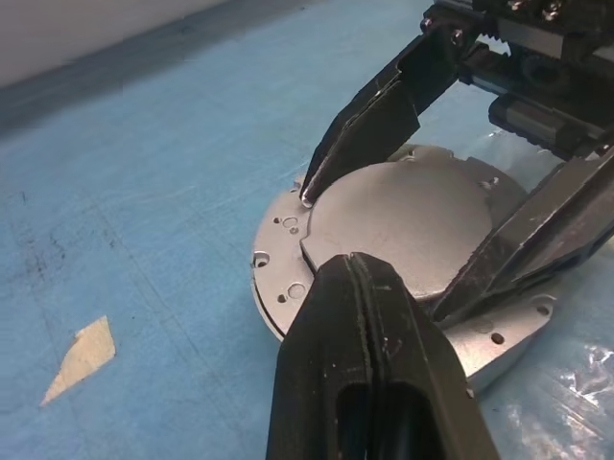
Give the depth of the surface at <391, 20> relative to the camera. (in cm)
Roughly 36.5 cm from the viewpoint.
The surface at <123, 304> or the surface at <426, 272>: which one is nearer the camera?
Closer: the surface at <426, 272>
The surface at <191, 430> or the surface at <101, 256>, farther from camera?
The surface at <101, 256>, by depth.
distance from camera to the surface at <77, 149>? (in cm)
It's 29.1 cm away.
the depth at the surface at <448, 195>? (in cm)
About 12.2 cm from the camera.
Find the distance between the surface at <101, 256> and the surface at <448, 195>. (in cm)
It comes to 17.4 cm.
dist the surface at <77, 149> to the surface at <391, 20>? (in cm)
Close to 30.9 cm.
